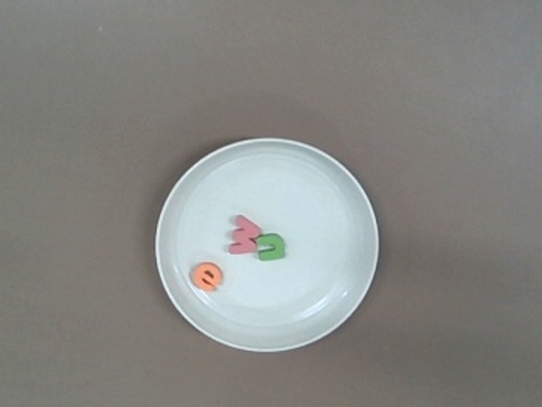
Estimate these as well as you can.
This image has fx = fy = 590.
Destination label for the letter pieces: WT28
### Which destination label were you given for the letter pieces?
The destination label for the letter pieces is WT28.

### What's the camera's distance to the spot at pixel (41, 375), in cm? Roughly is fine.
Approximately 57 cm.

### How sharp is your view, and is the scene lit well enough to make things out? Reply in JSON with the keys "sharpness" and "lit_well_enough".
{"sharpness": "slightly soft", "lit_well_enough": true}

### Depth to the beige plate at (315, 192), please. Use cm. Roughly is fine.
Approximately 53 cm.

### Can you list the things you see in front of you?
I see a round pale plate with a pink, a green and an orange letter-shaped piece on it, resting on a plain brownish surface.

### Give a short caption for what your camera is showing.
Colourful letter pieces on a plate

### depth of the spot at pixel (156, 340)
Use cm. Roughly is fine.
57 cm or so.

